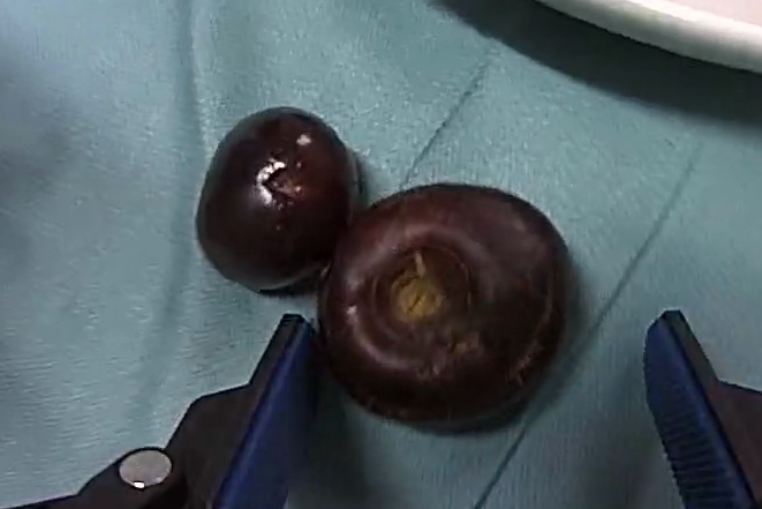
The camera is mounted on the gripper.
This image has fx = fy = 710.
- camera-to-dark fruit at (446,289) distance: 11 cm.
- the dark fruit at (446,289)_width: 4 cm.
